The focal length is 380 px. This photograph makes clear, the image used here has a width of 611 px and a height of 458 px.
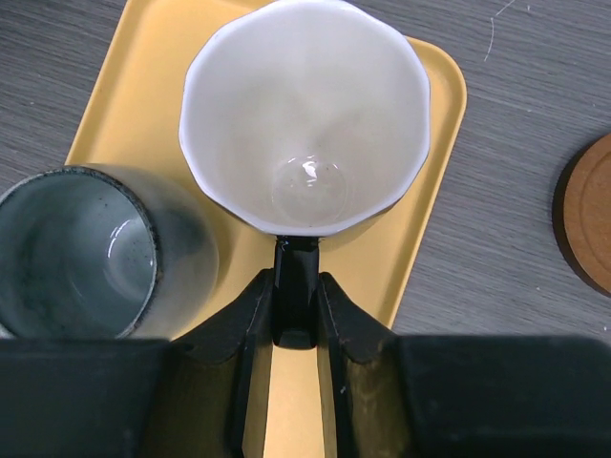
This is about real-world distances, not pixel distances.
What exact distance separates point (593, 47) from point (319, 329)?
0.270 meters

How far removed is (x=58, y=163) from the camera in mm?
247

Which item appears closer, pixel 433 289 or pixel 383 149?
pixel 383 149

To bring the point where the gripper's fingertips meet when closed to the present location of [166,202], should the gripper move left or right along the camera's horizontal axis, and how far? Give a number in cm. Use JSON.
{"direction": "left", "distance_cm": 5.8}

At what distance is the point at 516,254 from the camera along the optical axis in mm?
229

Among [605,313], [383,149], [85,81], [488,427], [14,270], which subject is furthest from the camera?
[85,81]

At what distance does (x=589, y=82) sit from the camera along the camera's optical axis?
0.760 feet

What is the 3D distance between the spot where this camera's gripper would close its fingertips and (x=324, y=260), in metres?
0.083

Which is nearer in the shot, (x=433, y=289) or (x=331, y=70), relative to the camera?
(x=331, y=70)

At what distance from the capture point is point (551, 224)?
0.228m

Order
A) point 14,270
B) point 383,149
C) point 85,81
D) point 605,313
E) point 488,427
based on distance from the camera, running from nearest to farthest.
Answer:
point 488,427 → point 383,149 → point 14,270 → point 605,313 → point 85,81

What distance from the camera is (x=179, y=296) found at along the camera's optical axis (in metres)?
0.165

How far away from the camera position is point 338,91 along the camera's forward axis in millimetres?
139

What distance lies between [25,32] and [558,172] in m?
0.361

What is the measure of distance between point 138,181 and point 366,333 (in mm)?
125

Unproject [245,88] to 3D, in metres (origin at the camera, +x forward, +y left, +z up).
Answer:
(0.134, 0.020, 0.052)

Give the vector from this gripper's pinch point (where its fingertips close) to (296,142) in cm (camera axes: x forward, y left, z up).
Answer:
(1.4, 0.0, 5.7)

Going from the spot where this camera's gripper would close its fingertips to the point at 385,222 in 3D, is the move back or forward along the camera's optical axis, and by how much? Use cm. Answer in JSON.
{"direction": "forward", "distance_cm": 8.1}

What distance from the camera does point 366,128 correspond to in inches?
5.51

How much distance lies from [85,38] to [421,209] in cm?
24.8

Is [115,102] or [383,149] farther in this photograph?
[115,102]

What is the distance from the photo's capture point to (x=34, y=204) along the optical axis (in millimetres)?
165

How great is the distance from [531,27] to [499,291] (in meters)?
0.168

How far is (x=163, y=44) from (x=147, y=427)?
0.266 metres

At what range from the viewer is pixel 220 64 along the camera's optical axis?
0.410ft

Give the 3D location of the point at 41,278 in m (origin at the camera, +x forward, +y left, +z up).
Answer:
(0.186, 0.130, -0.022)

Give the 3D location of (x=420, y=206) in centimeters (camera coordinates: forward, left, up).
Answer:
(22.7, -7.3, 1.6)
